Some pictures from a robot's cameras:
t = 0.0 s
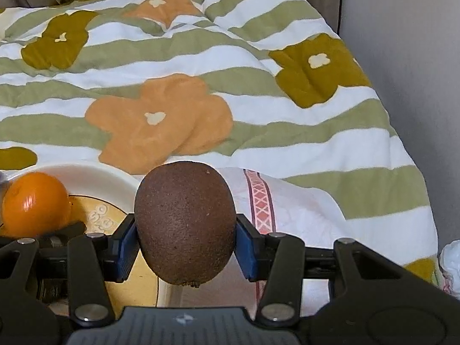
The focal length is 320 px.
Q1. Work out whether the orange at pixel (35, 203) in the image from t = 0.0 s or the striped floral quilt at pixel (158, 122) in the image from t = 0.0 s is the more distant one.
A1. striped floral quilt

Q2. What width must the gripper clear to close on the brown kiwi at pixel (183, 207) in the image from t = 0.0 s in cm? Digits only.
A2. 4.2

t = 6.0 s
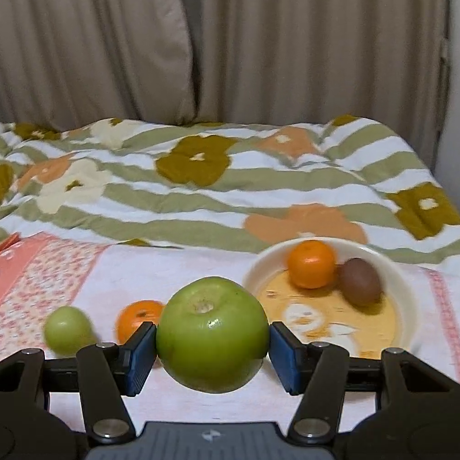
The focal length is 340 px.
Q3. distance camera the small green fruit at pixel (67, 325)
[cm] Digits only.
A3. 31.4

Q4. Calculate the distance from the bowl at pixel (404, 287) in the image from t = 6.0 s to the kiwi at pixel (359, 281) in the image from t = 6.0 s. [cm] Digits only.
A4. 5.8

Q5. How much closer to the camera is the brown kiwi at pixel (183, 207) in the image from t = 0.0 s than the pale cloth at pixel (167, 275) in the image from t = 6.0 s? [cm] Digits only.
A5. 30.3

